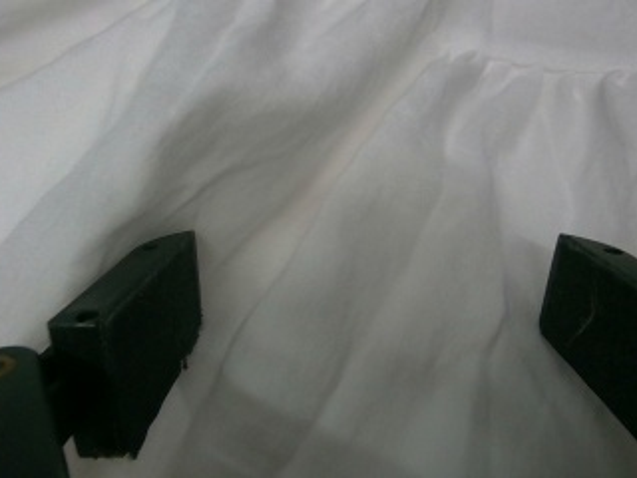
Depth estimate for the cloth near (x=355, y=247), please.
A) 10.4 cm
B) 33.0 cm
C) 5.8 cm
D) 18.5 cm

A

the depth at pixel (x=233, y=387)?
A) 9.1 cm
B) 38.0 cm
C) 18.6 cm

A

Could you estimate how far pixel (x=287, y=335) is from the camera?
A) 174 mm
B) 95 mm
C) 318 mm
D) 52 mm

B

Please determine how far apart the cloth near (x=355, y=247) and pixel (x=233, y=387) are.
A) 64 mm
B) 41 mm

B

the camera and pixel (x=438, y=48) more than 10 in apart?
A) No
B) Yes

A

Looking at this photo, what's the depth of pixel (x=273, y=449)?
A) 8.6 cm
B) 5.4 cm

A

